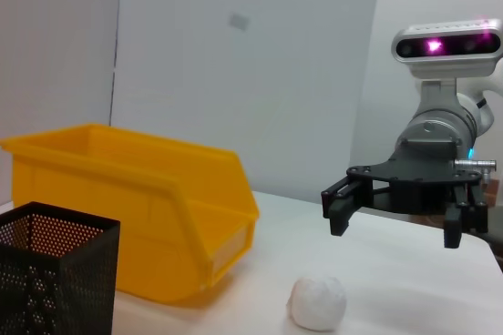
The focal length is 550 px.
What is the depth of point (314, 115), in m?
0.862
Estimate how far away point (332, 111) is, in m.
0.857
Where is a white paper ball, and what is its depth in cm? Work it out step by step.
Position in the image: (317, 301)
Opposite edges: (289, 298), (345, 307)
Span in the image = √((345 - 289)² + (307 - 298)²) = 57 px
Physical span ≈ 4.9 cm
Distance = focal length · physical span / span in the image = 550 · 4.9 / 57 = 47.3 cm
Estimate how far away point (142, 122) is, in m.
0.914
